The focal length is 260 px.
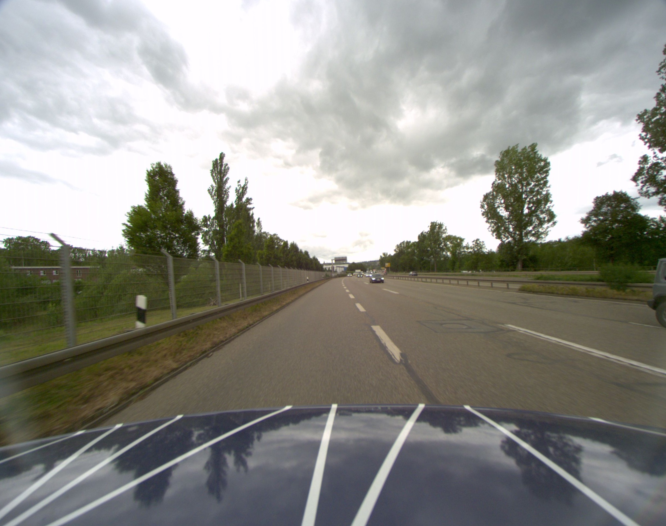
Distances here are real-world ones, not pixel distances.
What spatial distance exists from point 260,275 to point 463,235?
7591 cm

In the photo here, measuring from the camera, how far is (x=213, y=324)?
6.73m

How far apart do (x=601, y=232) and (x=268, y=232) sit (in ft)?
225

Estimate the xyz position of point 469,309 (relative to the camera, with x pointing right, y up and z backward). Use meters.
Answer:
(5.25, -1.81, -9.85)

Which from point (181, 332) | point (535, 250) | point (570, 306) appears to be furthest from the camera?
point (535, 250)

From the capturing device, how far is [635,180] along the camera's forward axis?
92.8 ft

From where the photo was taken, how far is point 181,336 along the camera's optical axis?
211 inches

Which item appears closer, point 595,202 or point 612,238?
point 612,238

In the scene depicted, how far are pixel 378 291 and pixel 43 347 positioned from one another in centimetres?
1985

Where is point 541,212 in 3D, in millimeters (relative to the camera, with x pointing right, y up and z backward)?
(37333, 8810, -46400)

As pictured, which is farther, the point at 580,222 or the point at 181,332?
the point at 580,222

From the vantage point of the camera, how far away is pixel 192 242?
11.1 meters

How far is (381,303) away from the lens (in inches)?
494

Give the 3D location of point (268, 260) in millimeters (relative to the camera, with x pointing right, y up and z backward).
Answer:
(-6646, 181, -26229)

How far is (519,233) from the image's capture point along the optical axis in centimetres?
4639

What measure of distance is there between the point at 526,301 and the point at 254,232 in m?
48.2

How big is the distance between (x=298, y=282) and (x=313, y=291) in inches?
86.7

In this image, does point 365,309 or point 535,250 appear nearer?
point 365,309

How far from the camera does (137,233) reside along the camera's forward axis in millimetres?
9977

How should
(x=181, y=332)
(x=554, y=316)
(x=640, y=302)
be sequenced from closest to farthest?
(x=181, y=332)
(x=640, y=302)
(x=554, y=316)

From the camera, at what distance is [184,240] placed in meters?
10.7

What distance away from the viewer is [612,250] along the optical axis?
32.3 meters

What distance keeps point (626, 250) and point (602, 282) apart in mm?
47359
